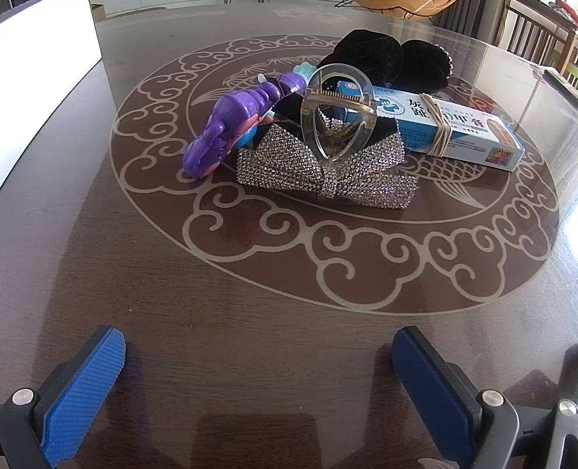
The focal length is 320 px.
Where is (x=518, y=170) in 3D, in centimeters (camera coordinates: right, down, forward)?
(18.1, -5.0, 19.8)

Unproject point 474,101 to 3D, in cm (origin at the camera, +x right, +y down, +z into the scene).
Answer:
(18.8, -13.1, 26.0)

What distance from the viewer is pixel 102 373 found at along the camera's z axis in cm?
8.2

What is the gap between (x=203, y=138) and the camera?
13.2 cm

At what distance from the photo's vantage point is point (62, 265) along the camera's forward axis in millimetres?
122

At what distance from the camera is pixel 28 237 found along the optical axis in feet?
0.420

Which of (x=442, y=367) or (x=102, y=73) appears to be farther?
(x=102, y=73)

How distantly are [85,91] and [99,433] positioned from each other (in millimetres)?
273

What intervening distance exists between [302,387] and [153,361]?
5.5cm

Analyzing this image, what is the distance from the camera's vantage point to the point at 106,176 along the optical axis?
0.517 ft

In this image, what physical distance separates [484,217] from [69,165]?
0.254 m

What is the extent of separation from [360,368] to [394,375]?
1.4cm

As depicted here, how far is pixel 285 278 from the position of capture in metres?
0.129

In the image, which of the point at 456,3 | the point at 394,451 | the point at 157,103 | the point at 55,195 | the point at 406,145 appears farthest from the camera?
the point at 456,3

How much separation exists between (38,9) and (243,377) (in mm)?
294

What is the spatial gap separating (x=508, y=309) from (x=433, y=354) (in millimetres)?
75

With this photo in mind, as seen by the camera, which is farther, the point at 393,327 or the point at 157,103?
the point at 157,103

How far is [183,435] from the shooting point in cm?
8.8

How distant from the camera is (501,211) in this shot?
16.7 centimetres

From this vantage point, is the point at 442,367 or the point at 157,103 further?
the point at 157,103

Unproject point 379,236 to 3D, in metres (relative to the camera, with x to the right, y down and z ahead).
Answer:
(0.043, 0.001, 0.146)

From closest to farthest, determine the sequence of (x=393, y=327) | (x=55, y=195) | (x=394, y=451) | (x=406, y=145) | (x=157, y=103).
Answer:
(x=394, y=451), (x=393, y=327), (x=55, y=195), (x=406, y=145), (x=157, y=103)

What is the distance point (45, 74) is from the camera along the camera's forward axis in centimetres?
17.9
